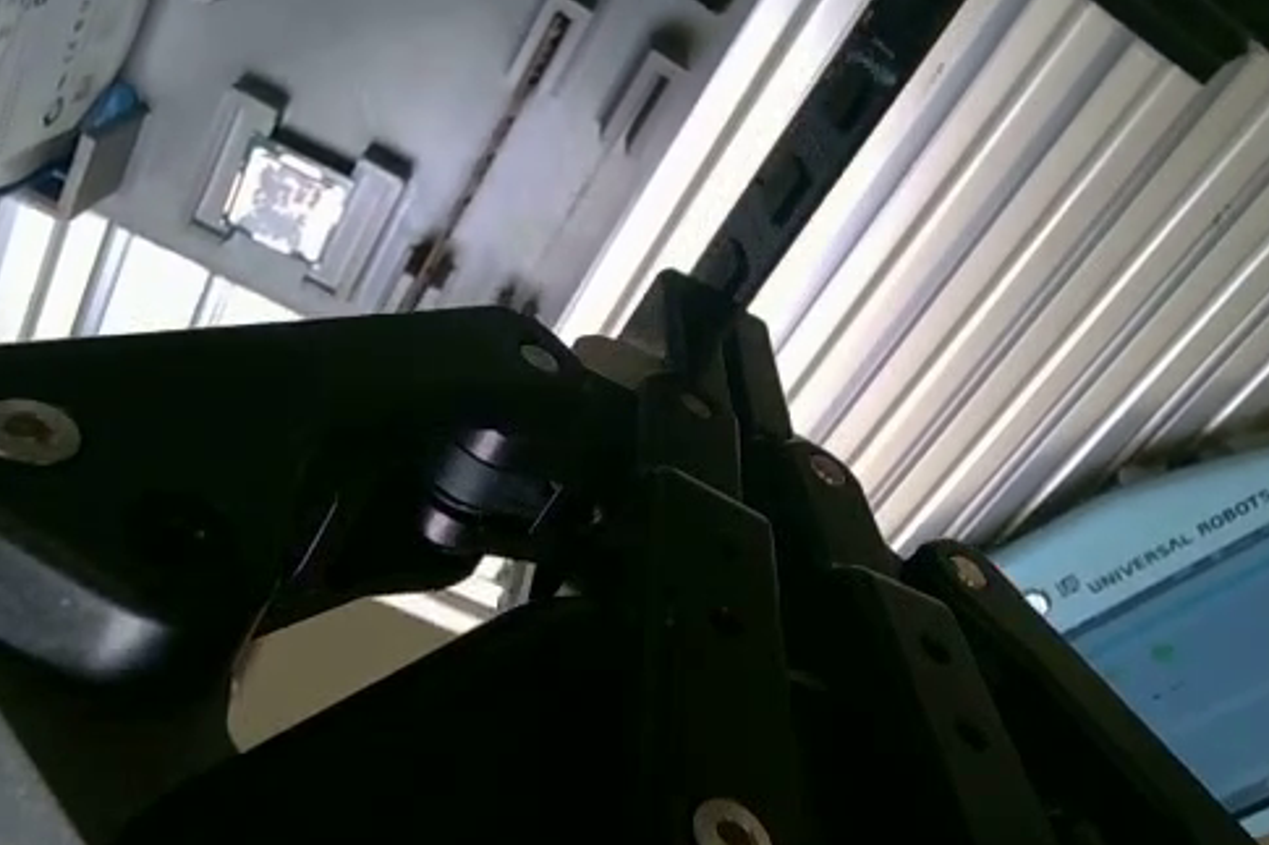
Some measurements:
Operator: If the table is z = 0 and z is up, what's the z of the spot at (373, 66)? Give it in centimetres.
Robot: 0.0cm
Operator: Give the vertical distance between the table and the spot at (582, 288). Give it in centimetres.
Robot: 0.0cm
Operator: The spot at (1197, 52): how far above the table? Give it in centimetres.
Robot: 13.6cm
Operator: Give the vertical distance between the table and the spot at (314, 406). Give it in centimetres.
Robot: 28.3cm
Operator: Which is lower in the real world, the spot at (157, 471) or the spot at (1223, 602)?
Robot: the spot at (1223, 602)
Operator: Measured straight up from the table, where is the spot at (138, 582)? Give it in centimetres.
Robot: 30.7cm
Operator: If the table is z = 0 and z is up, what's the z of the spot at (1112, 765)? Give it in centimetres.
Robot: 29.7cm
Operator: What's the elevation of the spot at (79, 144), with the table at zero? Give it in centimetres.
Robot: 3.5cm
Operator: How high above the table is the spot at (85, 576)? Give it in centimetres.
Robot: 30.8cm
